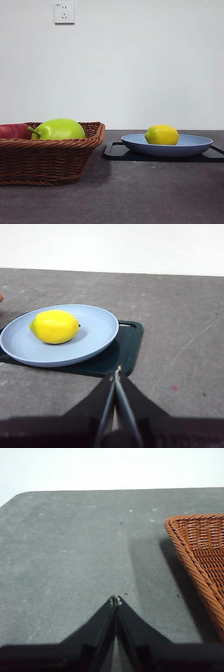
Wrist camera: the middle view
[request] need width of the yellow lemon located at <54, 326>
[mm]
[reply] Looks like 56 mm.
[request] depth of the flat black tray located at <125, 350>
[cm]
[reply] About 35.1 cm.
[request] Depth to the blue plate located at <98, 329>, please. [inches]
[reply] It's roughly 15.6 in from the lens.
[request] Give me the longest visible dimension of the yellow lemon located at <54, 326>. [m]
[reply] Probably 0.079 m.
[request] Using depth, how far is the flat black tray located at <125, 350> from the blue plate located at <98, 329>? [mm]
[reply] Around 76 mm.
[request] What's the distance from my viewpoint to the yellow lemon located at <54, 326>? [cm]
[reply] It's 33.4 cm away.
